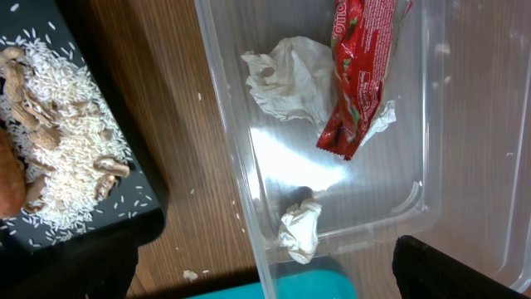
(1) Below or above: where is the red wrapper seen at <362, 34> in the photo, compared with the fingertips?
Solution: In the photo, the red wrapper seen at <362, 34> is above the fingertips.
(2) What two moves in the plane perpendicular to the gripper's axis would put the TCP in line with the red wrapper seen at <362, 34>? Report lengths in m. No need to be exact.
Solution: It's 0.07 m right and 0.06 m up.
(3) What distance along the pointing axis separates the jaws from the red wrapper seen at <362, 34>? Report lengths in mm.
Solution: Looks like 128 mm.
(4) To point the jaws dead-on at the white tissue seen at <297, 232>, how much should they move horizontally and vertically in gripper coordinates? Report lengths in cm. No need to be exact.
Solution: Go 3 cm right and 10 cm down.
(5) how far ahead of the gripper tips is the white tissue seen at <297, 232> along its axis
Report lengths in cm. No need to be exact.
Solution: 12 cm along the approach axis.
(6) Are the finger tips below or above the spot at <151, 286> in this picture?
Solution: In the picture, the finger tips are above the spot at <151, 286>.
